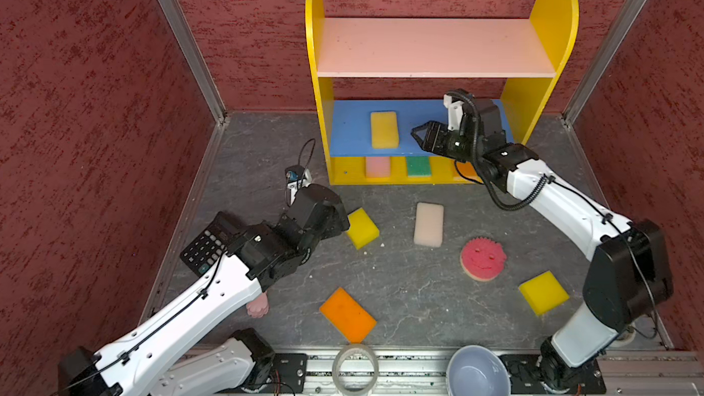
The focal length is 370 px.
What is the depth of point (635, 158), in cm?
96.8
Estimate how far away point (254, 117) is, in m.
1.230
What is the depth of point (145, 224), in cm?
88.0
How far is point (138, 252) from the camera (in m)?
0.856
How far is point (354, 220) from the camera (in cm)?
95.3
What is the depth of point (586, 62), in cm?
111.8
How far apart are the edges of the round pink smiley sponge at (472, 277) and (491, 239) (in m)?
0.105
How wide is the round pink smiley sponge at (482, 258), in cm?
10.2
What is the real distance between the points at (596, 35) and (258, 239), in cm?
105.3
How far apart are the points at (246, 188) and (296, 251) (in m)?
0.561
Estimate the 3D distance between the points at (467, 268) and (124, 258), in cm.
77.8
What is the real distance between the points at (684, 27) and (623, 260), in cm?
67.1
